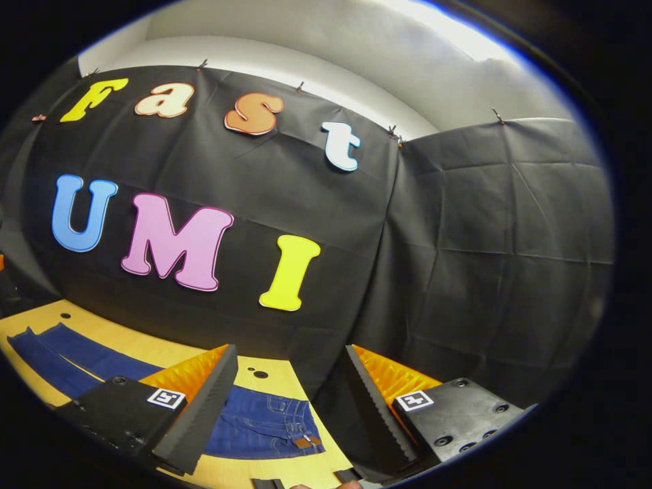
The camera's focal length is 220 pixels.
i need the depth for the spot at pixel 282,306
Measure in inches.
Depth: 29.8 inches.
What distance separates the spot at pixel 282,306 from the spot at pixel 389,140? Measure in inches.
Looks like 40.0 inches.
is the camera less than 10 inches away from the spot at pixel 107,210
Reply YES or NO.
NO
which one is more distant the spot at pixel 389,140 or the spot at pixel 159,161
The spot at pixel 389,140 is the farther one.
Hey, which is nearer the camera, the spot at pixel 361,249 or the spot at pixel 193,325?
Going with the spot at pixel 193,325.
How far does the spot at pixel 397,112 sit from the spot at pixel 159,161? Measure in inches.
Best guess: 54.4 inches.
